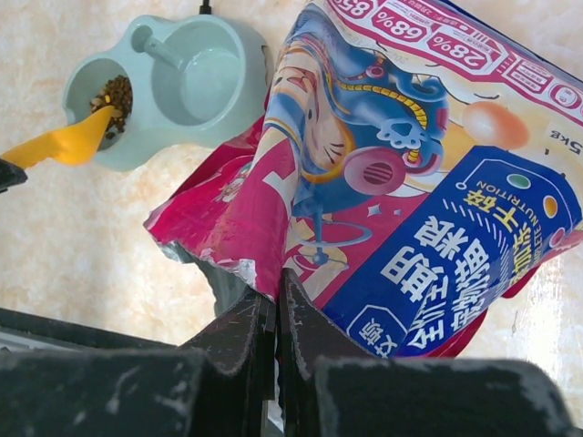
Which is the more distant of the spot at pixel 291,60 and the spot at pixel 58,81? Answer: spot at pixel 58,81
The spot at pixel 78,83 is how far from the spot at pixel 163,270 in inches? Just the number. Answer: 11.1
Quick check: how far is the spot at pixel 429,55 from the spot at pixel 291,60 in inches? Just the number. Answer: 3.7
